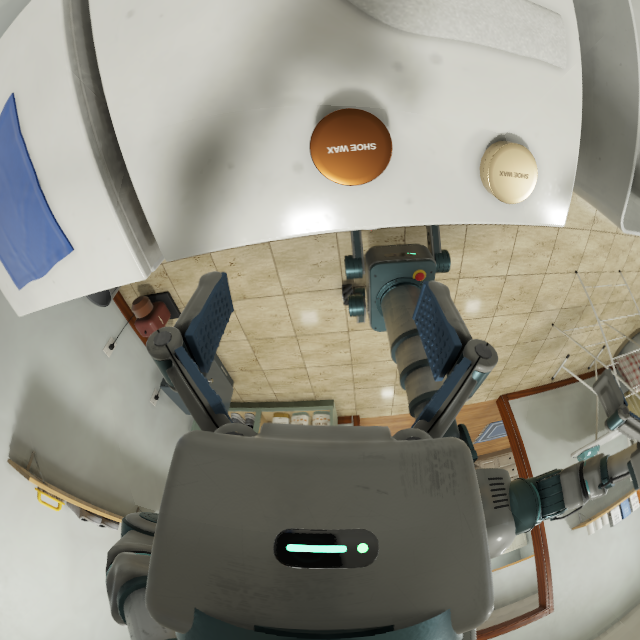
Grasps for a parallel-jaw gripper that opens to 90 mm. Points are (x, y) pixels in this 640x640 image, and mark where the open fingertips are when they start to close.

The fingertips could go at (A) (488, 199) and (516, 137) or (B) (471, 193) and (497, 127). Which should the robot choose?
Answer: A

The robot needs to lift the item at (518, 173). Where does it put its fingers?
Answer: [[494, 202], [517, 138]]

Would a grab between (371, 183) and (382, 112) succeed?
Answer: Yes

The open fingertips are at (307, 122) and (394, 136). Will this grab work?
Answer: Yes

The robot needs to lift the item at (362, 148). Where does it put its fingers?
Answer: [[313, 168], [386, 122]]

